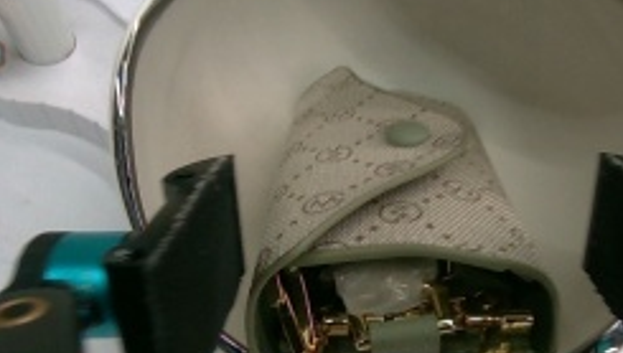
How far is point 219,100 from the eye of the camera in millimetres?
153

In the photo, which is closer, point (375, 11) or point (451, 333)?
point (451, 333)

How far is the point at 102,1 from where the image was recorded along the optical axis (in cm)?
23.0

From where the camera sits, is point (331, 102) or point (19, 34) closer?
point (331, 102)

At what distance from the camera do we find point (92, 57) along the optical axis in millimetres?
217

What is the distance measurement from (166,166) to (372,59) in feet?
0.241

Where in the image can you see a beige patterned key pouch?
(405, 199)

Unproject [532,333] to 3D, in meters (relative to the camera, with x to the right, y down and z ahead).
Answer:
(0.051, 0.036, 0.120)

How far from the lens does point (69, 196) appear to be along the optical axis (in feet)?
0.660

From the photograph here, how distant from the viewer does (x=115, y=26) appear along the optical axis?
0.226 meters

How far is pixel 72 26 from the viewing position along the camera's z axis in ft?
0.735

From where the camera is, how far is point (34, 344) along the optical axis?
0.212ft

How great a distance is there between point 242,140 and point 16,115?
0.101m

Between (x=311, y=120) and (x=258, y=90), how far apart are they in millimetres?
17

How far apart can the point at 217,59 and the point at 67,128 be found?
0.089 m

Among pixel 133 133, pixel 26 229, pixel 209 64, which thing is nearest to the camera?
pixel 133 133

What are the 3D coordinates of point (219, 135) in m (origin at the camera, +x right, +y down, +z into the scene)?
(-0.024, -0.011, 0.154)

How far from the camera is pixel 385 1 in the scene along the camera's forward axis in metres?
0.160
